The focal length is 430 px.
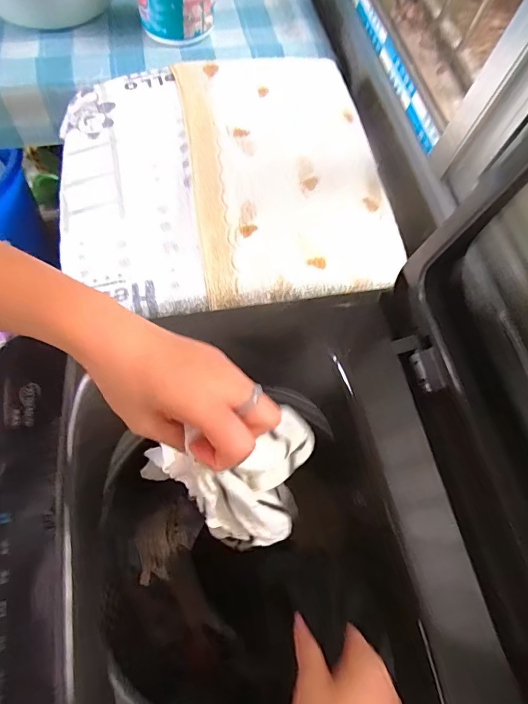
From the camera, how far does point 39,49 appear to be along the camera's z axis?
78.4 cm

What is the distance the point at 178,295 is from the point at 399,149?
51.5 cm

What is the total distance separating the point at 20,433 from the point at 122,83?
617 mm

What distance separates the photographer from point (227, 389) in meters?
0.28

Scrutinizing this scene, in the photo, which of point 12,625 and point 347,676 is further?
point 12,625

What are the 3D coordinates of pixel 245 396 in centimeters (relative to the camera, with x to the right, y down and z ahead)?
(-1.3, 2.8, 28.1)

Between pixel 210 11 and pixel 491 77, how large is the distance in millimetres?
580

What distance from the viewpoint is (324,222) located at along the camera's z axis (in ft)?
2.08

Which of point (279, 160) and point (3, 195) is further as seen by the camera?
point (3, 195)

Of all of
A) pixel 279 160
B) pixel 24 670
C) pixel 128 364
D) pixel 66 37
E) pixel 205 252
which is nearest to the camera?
pixel 128 364

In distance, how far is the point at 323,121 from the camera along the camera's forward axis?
0.69 metres

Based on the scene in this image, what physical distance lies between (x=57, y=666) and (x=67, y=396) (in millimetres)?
270

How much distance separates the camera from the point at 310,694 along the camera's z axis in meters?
0.31

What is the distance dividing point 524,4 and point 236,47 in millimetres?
593

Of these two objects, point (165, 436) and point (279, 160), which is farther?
point (279, 160)

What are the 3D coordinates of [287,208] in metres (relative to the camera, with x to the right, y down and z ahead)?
(0.034, -0.214, 0.633)

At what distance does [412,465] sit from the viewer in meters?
1.43

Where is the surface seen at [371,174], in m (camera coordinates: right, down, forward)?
(0.161, -0.272, 0.656)

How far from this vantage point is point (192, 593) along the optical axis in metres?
0.74

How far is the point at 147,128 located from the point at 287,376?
0.49 m

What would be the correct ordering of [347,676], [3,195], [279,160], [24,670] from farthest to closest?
1. [3,195]
2. [279,160]
3. [24,670]
4. [347,676]

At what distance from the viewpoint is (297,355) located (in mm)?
524

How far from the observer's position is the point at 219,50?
2.897 feet
